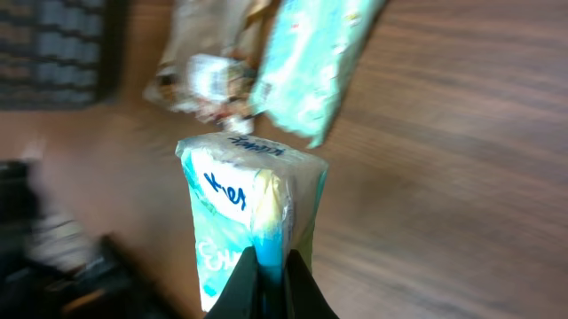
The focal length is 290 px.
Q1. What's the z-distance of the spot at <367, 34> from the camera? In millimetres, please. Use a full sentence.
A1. The spot at <367, 34> is at a depth of 217 mm.

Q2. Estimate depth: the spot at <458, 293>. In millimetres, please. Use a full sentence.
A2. The camera is separated from the spot at <458, 293> by 186 mm.

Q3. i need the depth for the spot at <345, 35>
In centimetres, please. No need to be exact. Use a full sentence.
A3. The distance between the lens and the spot at <345, 35> is 20 cm.

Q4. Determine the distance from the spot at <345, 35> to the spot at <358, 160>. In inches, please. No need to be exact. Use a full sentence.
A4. The real-world distance between the spot at <345, 35> and the spot at <358, 160> is approximately 4 in.

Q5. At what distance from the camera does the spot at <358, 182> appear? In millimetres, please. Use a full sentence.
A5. The range from the camera to the spot at <358, 182> is 224 mm.

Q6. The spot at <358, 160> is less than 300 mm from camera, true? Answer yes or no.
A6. yes

